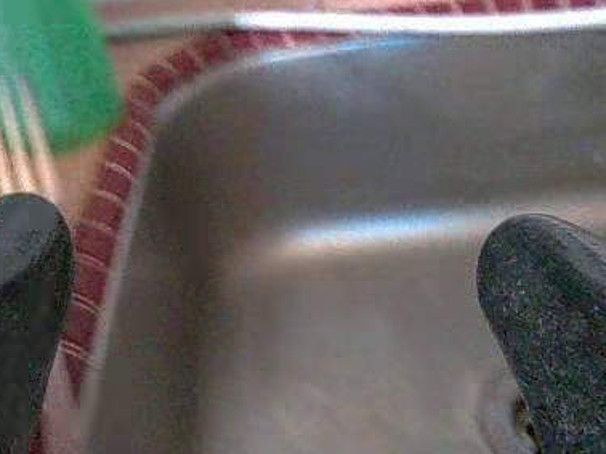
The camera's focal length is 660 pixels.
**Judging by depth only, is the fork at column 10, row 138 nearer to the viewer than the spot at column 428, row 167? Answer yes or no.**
yes

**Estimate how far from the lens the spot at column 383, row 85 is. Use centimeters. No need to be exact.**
Estimated at 37 centimeters.

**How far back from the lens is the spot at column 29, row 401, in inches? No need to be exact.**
It's 3 inches away.

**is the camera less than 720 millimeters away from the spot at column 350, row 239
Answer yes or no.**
yes

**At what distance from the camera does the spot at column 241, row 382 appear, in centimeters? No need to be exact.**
Somewhere near 35 centimeters.

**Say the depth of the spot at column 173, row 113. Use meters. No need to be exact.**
I'd say 0.33 meters.

